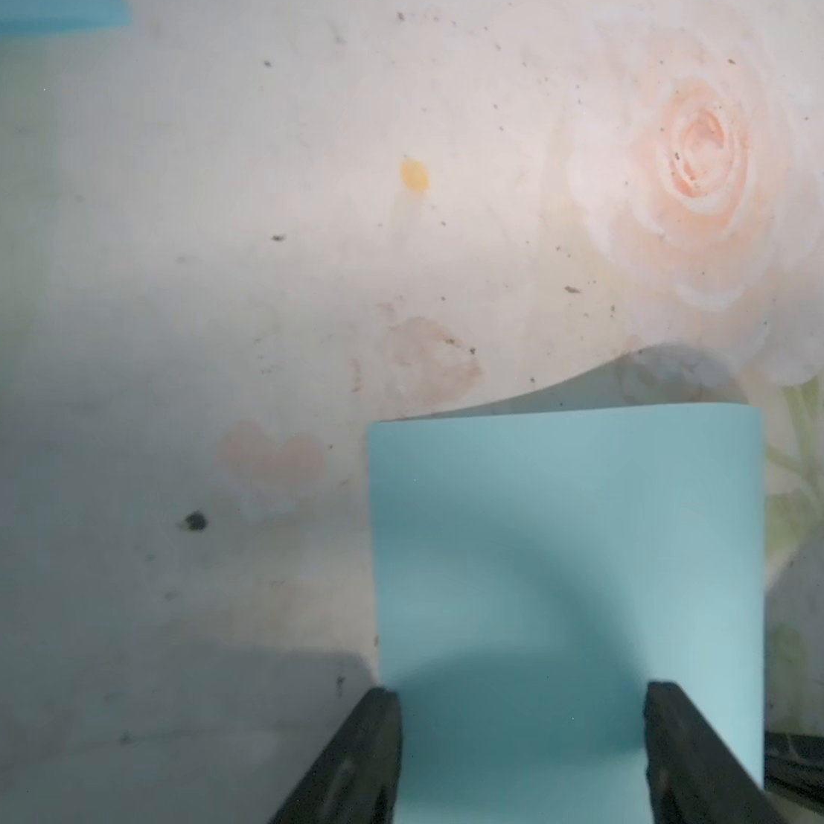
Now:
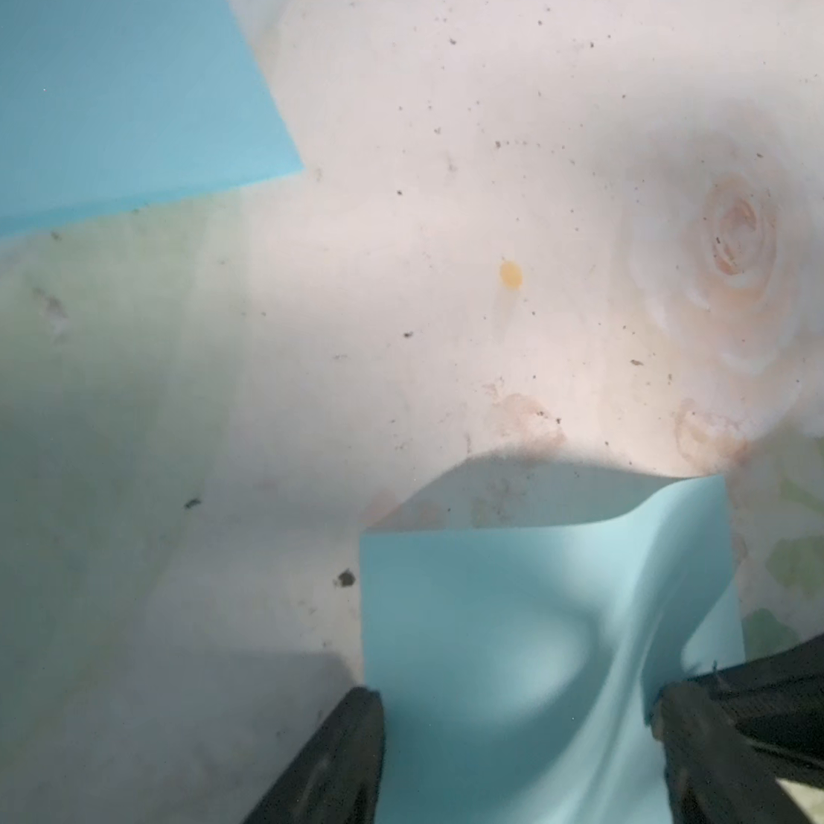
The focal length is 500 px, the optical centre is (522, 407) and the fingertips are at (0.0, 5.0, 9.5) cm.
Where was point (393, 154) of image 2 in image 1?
[259, 14]
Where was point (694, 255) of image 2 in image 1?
[647, 171]
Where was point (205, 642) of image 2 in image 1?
[15, 589]
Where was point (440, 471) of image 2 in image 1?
[320, 402]
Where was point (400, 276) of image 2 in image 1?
[269, 166]
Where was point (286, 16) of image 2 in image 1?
out of view
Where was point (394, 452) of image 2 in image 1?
[260, 377]
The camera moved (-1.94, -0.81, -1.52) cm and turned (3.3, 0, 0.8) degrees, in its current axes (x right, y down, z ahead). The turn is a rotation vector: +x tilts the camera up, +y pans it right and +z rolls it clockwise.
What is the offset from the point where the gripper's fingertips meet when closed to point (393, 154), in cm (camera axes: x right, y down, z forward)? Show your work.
Match in image 1: (259, 14)
Lens distortion: small
Corrected for the turn = (259, 14) rotated by (-3.3, 0, -0.8) degrees = (265, 62)
Parallax in x = 265 - 393 = -128 px
Pixels from centre = 265 - 522 = -257 px
Depth = (focal length * move right - pixels from centre * move ahead) / parallax = (500 * (-1.94) - (-257) * (-1.52)) / (-128) = (-970 - 390.64) / (-128) = -1360.64 / (-128) = 10.6 cm
Right of the camera ≈ -2.7 cm
Down from the camera ≈ -5.0 cm
Offset = (right, down, depth) - fingertips = (-2.7, -5.0, 10.6) - (0.0, 5.0, 9.5) = (-2.7, -10.0, 1.1) cm
Is that point where the fingertips would close? no
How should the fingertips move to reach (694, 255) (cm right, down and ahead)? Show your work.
Match in image 1: (647, 171)
Lens distortion: small
Corrected for the turn = (647, 171) rotated by (-3.3, 0, -0.8) degrees = (641, 204)
Parallax in x = 641 - 694 = -53 px
Pixels from centre = 641 - 522 = 119 px
Depth = (focal length * move right - pixels from centre * move ahead) / parallax = (500 * (-1.94) - 119 * (-1.52)) / (-53) = (-970 - (-180.88)) / (-53) = -789.12 / (-53) = 14.9 cm
Right of the camera ≈ 5.1 cm
Down from the camera ≈ -4.3 cm
Offset = (right, down, depth) - fingertips = (5.1, -4.3, 14.9) - (0.0, 5.0, 9.5) = (5.1, -9.3, 5.4) cm
Is that point where the fingertips would close? no
